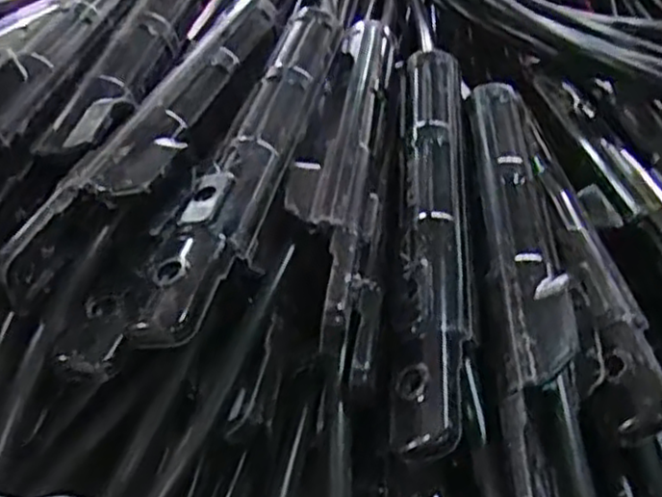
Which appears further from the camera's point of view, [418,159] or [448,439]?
[418,159]

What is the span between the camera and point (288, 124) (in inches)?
11.68

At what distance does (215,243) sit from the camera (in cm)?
24.5

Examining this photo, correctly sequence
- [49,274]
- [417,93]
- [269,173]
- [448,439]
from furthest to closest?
1. [417,93]
2. [269,173]
3. [49,274]
4. [448,439]

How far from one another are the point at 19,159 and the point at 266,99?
9.7 centimetres

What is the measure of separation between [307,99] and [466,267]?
4.05 inches

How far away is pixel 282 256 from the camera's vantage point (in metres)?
0.272

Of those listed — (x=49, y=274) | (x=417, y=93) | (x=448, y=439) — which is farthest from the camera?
(x=417, y=93)

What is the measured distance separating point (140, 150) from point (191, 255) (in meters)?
0.050

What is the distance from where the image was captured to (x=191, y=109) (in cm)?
29.2

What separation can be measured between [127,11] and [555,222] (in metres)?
0.222

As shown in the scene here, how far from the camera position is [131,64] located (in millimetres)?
315

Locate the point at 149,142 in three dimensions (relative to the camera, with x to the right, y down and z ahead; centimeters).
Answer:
(-6.6, -3.9, 26.8)

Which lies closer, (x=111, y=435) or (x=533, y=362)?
(x=533, y=362)

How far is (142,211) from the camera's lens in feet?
0.856

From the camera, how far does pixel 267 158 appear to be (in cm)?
28.2

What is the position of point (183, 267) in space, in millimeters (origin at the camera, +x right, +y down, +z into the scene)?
(-48, 6, 238)

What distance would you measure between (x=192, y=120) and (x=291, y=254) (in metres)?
0.067

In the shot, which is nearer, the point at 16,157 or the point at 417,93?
the point at 16,157

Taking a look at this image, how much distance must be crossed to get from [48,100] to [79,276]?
0.083 meters

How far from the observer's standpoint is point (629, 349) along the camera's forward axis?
24.5 centimetres

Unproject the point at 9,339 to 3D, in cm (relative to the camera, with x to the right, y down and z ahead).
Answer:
(-10.8, 3.1, 25.0)

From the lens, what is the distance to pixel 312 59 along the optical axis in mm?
328
